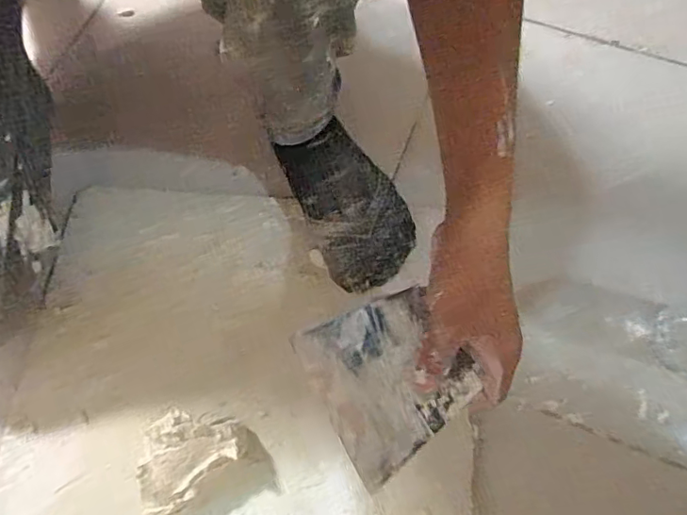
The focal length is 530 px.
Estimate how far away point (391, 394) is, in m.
0.352
